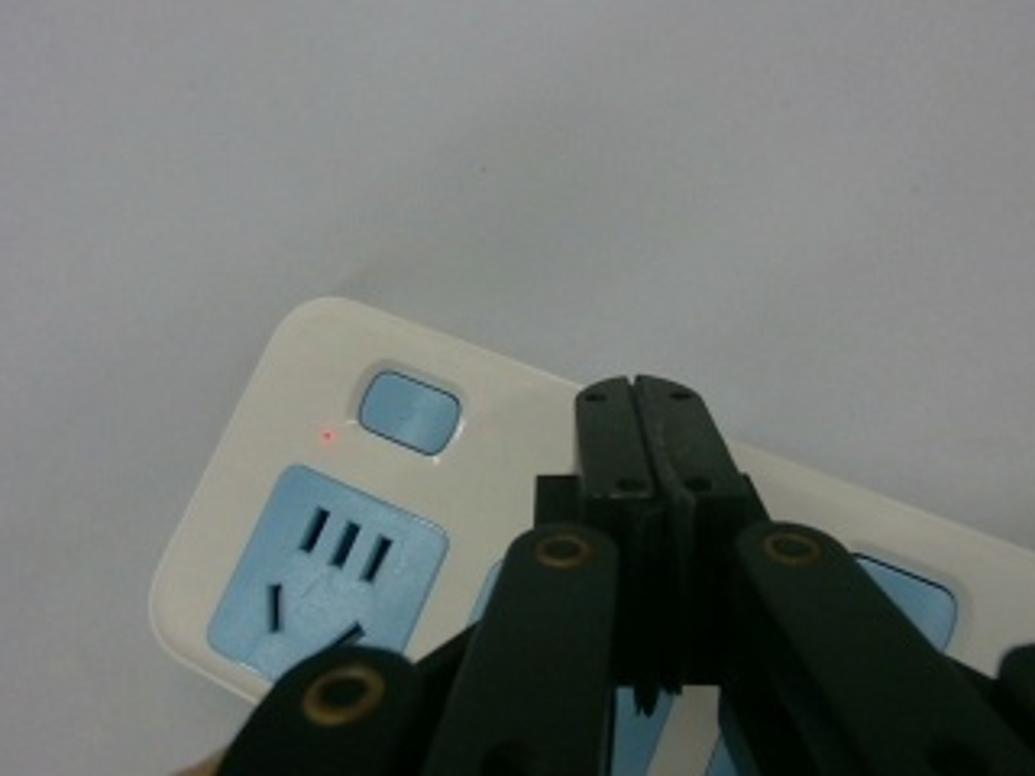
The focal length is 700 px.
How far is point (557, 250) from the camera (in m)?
0.161
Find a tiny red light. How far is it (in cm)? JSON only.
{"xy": [328, 434], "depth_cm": 12.6}
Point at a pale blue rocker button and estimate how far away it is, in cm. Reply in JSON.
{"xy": [409, 415], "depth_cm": 12.5}
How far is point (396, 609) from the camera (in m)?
0.116
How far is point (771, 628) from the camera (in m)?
0.063
